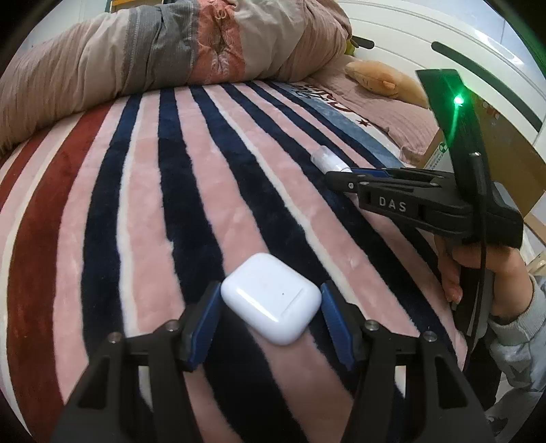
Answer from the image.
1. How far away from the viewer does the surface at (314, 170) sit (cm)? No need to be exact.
22 cm
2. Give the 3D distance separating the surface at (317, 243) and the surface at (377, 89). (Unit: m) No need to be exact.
0.47 m
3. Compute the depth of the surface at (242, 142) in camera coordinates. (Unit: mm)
227 mm
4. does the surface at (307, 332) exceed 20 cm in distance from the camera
no
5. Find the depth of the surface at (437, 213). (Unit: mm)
92 mm
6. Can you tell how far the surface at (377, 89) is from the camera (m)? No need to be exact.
0.37 m
